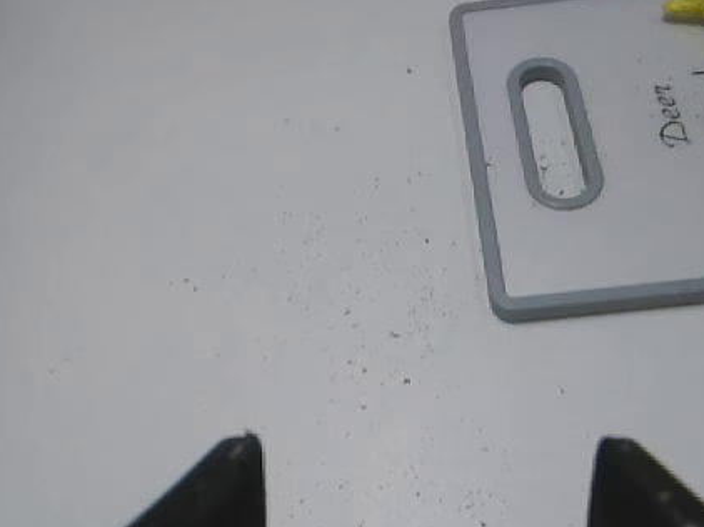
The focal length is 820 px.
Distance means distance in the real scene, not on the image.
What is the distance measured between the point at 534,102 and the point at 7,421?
1.049 feet

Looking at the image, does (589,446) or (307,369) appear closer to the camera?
(589,446)

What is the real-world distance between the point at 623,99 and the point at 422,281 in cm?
15.8

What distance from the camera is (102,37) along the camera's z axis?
1.791ft

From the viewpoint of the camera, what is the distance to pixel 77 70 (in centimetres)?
53.1

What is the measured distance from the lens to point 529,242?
1.328ft

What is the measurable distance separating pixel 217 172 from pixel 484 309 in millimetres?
174

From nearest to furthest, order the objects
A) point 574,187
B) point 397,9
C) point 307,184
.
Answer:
1. point 574,187
2. point 307,184
3. point 397,9

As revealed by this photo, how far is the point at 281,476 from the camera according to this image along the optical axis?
1.190ft

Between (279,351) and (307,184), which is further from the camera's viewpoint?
(307,184)

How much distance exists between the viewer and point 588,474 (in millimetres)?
342

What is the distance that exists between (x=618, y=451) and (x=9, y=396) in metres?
0.358

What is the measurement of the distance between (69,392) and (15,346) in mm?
42

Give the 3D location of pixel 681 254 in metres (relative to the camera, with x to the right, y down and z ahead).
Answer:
(0.160, -0.005, 0.388)

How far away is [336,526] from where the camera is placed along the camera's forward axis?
34.7cm

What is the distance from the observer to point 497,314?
0.389 metres

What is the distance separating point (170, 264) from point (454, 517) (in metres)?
0.198

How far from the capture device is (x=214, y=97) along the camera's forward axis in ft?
1.645

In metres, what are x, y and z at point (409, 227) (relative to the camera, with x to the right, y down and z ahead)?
(0.030, -0.019, 0.428)

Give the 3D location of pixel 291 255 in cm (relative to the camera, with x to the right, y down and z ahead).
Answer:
(-3.1, -0.4, 42.8)

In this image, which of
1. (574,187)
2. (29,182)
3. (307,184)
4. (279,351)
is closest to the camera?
(279,351)

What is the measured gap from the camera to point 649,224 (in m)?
0.401

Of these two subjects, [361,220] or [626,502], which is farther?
[361,220]
